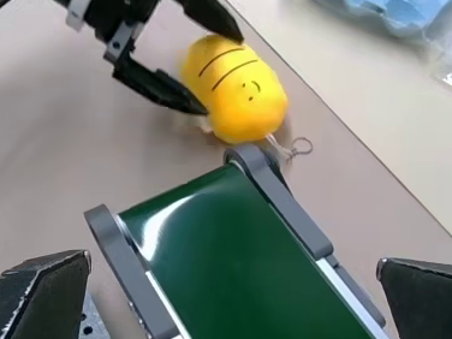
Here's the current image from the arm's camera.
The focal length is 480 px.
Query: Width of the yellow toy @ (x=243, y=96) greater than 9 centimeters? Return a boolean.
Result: False
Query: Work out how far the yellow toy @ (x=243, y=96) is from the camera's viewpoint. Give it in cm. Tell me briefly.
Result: Maybe 34.3 centimeters.
